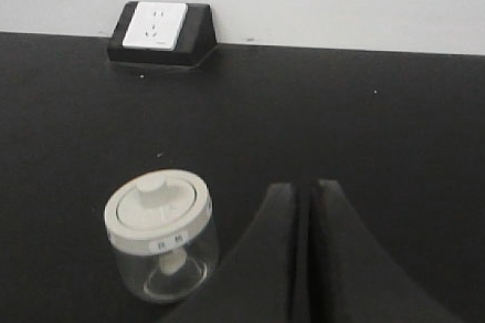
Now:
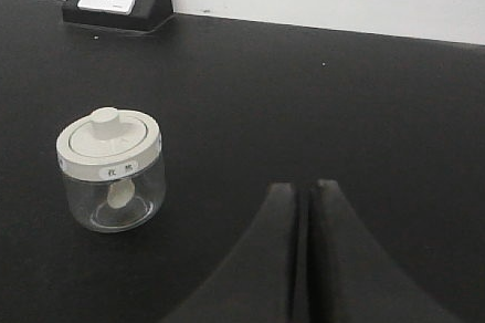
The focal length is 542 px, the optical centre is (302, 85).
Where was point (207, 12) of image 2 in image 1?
[250, 41]
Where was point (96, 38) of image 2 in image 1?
[142, 77]
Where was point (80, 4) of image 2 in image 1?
[124, 43]
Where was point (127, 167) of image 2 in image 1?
[177, 238]
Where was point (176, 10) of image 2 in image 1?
[219, 40]
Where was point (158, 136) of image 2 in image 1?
[207, 199]
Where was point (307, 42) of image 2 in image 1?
[356, 67]
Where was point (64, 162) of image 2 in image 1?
[113, 235]
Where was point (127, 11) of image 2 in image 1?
[171, 47]
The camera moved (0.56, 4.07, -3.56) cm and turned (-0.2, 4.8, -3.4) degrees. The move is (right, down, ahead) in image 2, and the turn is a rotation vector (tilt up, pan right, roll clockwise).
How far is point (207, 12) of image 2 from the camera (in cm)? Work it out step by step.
Match in image 1: (250, 41)
Lens distortion: small
With the camera's turn undone = (250, 41) rotated by (0.2, -4.8, 3.4) degrees = (207, 34)
Disparity in y = 34 - 12 = 22 px
Pixels from centre = 34 - 85 = -51 px
Depth = (focal length * move down - pixels from centre * move ahead) / disparity = (542 * 4.07 - (-51) * (-3.56)) / 22 = (2205.94 - 181.56) / 22 = 2024.38 / 22 = 92.0 cm
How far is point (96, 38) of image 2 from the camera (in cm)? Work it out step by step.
Match in image 1: (142, 77)
Lens distortion: small
With the camera's turn undone = (142, 77) rotated by (0.2, -4.8, 3.4) degrees = (92, 64)
Disparity in y = 64 - 38 = 26 px
Pixels from centre = 64 - 85 = -21 px
Depth = (focal length * move down - pixels from centre * move ahead) / disparity = (542 * 4.07 - (-21) * (-3.56)) / 26 = (2205.94 - 74.76) / 26 = 2131.18 / 26 = 82.0 cm
